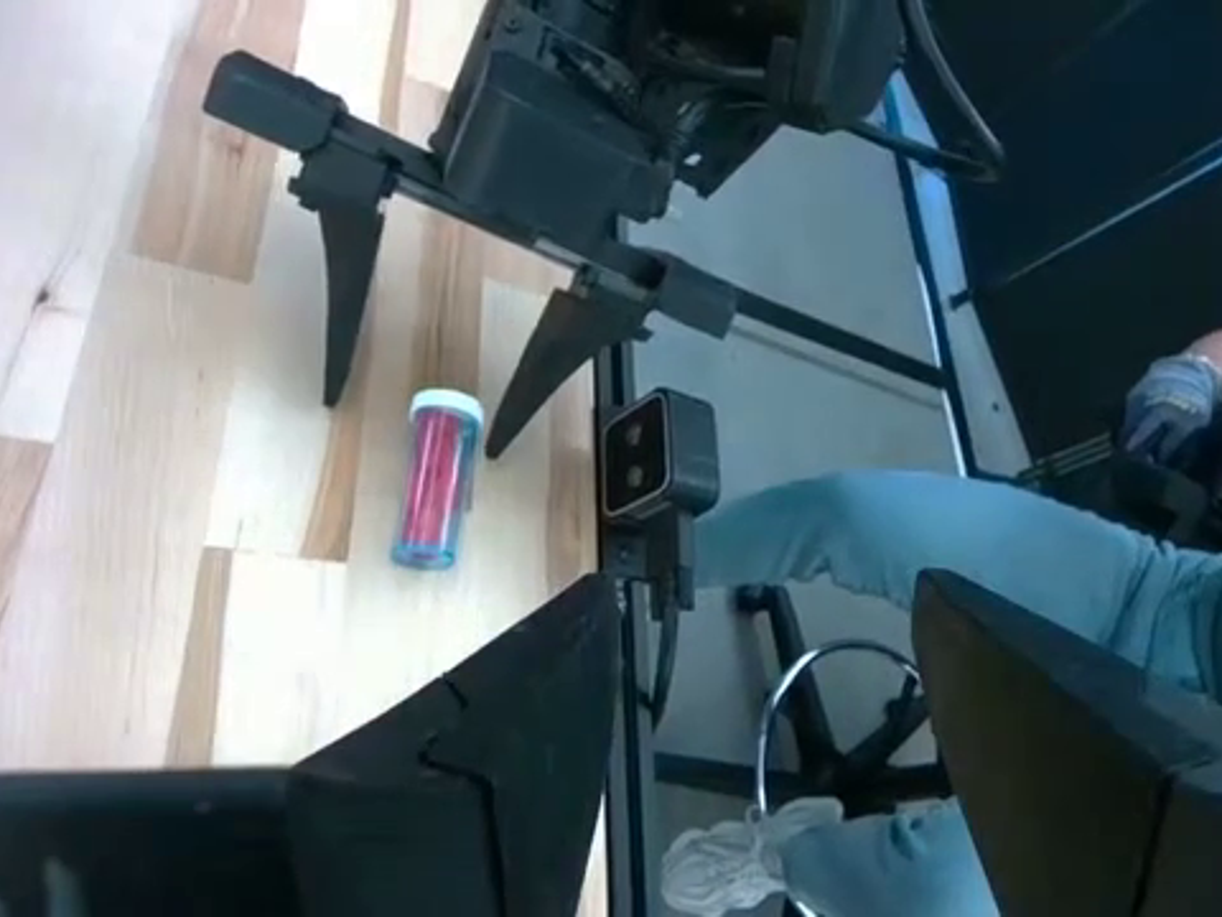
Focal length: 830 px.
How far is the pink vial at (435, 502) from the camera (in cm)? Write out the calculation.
Real span: about 6.5 cm
Endpoints: (427, 569), (449, 392)
Span in pixels = sqrt((449 - 427)^2 + (569 - 392)^2) = 178 px
Distance from the camera = focal length * real span / span in pixels = 830 * 6.5 / 178 = 30.3 cm
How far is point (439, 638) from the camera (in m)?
0.293
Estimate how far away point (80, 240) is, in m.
0.272
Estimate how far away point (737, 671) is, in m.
1.296
